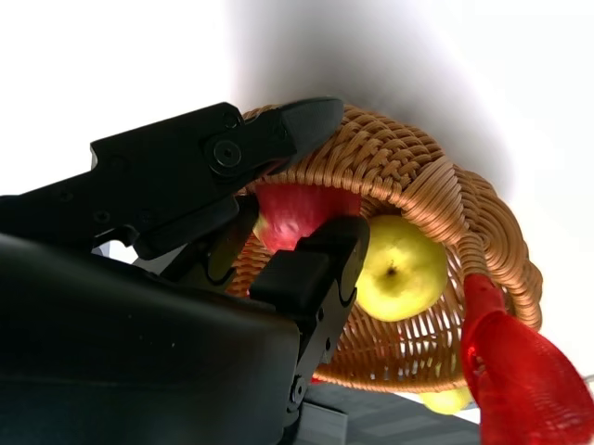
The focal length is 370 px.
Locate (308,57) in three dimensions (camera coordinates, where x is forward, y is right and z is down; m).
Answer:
(0.162, 0.004, -0.074)

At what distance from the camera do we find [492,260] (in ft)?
0.486

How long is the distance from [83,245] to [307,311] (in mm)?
60

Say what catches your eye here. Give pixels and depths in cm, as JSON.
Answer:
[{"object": "basket", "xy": [418, 176], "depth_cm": 13.3}, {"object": "red apple", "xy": [297, 206], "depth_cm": 14.7}, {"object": "yellow fruit", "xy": [401, 269], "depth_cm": 17.0}]

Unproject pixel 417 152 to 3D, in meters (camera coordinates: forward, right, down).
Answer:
(0.140, 0.045, -0.028)

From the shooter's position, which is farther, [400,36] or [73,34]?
[73,34]

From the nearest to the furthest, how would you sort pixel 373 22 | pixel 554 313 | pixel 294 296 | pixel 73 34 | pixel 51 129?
pixel 294 296 → pixel 373 22 → pixel 73 34 → pixel 51 129 → pixel 554 313

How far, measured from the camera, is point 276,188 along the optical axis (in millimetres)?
146

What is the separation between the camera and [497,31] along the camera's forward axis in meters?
0.142

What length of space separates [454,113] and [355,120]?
0.197ft

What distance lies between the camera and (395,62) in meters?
0.157

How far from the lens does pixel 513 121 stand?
167mm

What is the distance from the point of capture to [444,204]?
0.448 feet

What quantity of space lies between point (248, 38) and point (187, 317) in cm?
13.8

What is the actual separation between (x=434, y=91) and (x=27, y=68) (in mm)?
208

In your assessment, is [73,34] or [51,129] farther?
[51,129]

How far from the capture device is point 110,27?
167 mm

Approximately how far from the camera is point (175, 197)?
79mm
